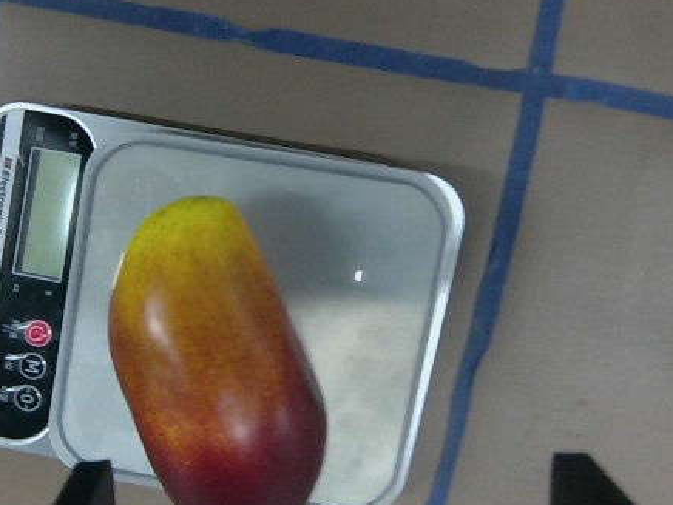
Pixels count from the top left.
end-effector offset to the mango (inches; use signs: + is right and down and forward) = [-1.2, -0.1, +2.5]
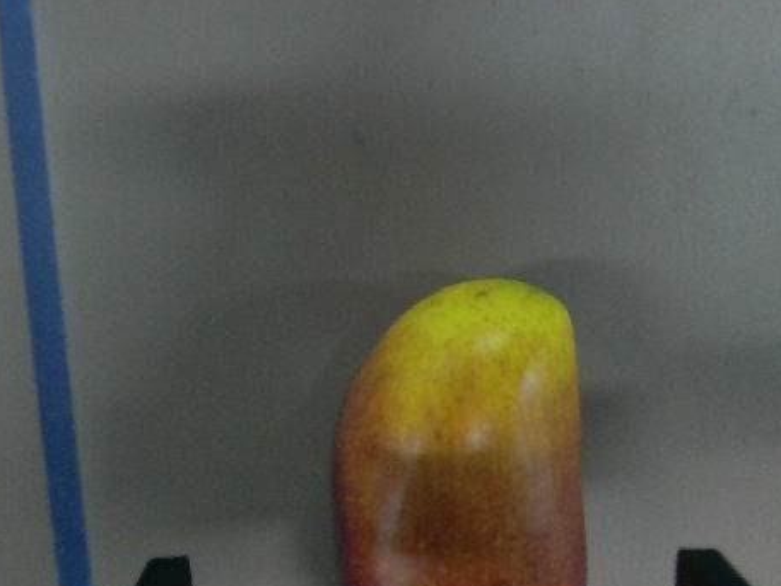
end-effector offset to the mango (inches; positive means right and down and forward) = [+0.3, -0.5, +0.7]
